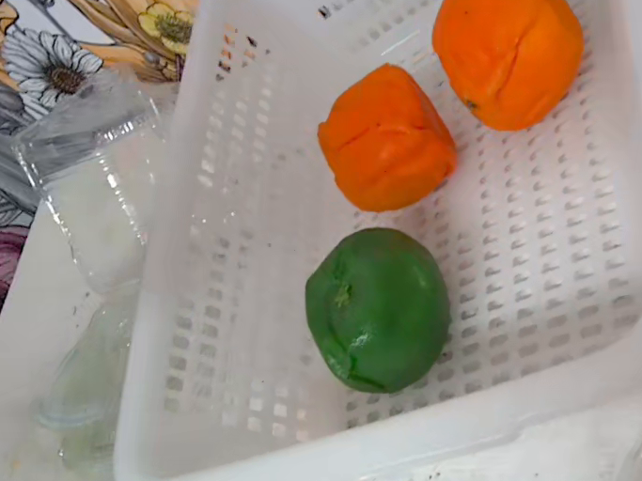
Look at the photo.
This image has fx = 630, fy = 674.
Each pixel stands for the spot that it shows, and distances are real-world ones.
How distant is the point at (485, 298) from the point at (601, 71)?

12.8 cm

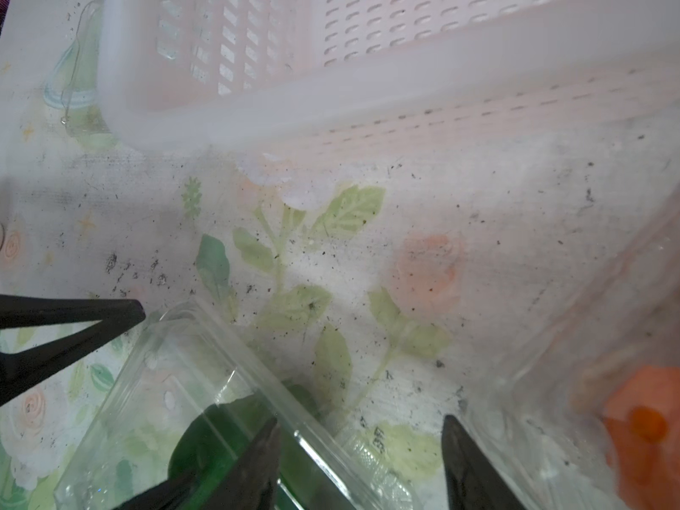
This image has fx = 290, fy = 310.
How distant is the point at (607, 469) from the point at (58, 28)?

62.7 cm

